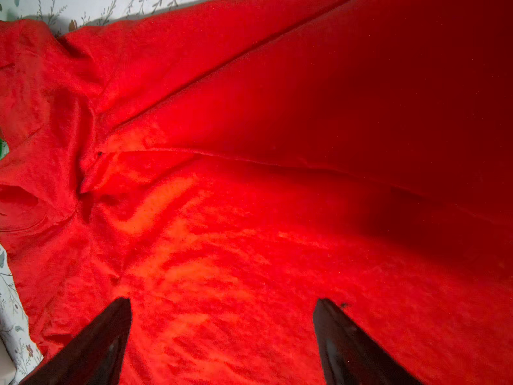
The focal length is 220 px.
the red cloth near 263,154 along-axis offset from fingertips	6.6cm
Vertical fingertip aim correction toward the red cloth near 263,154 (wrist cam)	up
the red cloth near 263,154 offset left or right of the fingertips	right: 2.6cm
